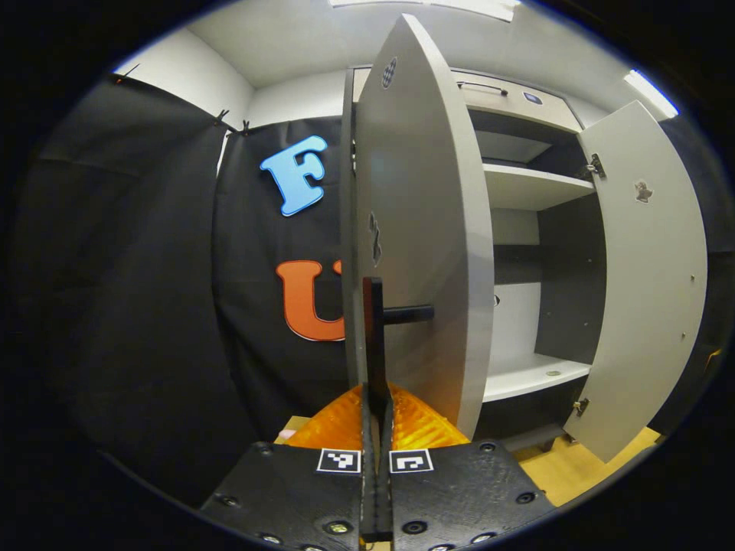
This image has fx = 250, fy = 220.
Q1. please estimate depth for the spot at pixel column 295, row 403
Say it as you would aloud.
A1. seventy-five centimetres

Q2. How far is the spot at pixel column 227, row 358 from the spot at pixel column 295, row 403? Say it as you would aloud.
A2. thirty-one centimetres

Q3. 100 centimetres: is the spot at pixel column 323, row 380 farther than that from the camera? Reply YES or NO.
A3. NO

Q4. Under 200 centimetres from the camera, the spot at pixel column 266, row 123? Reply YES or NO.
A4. YES

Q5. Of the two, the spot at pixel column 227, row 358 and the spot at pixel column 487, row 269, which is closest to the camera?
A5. the spot at pixel column 487, row 269

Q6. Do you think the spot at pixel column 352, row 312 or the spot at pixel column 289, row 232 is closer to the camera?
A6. the spot at pixel column 352, row 312

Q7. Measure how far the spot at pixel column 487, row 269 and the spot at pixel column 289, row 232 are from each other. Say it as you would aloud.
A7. seventy-three centimetres

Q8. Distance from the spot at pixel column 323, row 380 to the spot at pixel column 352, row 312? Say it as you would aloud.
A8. fifty-eight centimetres

